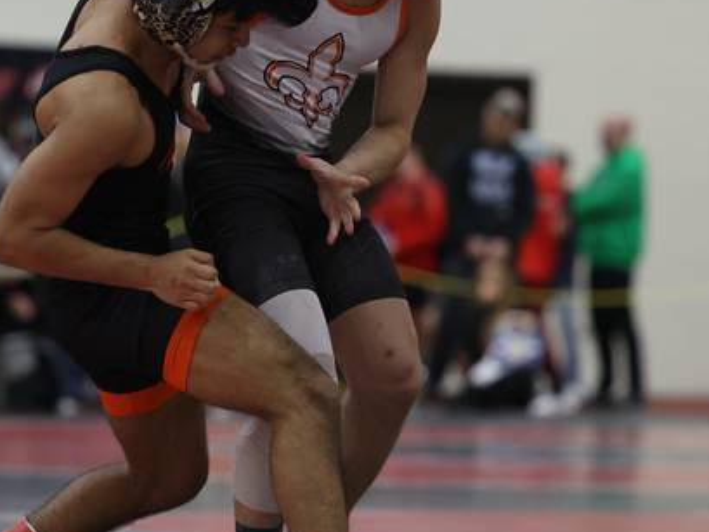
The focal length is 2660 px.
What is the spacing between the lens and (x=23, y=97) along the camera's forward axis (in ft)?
64.8

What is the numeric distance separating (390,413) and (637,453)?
26.9 feet

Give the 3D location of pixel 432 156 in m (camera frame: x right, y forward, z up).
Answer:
(0.64, 21.75, 0.89)

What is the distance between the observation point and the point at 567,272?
19.1m

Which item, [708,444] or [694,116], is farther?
[694,116]

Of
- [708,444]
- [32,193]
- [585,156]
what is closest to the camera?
[32,193]

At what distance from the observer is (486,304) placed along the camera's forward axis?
57.3 ft

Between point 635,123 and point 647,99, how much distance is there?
0.24 m

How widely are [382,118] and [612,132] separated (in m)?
12.7

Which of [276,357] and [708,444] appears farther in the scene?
[708,444]

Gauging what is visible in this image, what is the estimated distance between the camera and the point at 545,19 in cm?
2152

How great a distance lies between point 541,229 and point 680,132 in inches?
155

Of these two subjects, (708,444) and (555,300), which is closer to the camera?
(708,444)

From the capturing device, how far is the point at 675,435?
1536cm

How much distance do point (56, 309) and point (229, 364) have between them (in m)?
0.44

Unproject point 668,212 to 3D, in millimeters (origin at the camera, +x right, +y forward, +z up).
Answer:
(2582, 21955, 442)

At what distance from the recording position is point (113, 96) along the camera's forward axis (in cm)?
470

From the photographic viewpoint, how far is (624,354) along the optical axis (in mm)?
19660

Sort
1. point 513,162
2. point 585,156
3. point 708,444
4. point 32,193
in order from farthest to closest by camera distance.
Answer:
point 585,156
point 513,162
point 708,444
point 32,193

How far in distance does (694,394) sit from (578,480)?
1092cm

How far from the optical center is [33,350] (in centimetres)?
1651

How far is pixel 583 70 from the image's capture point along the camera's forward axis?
21655mm

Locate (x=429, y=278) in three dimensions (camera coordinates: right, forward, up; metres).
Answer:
(0.50, 18.04, -0.08)
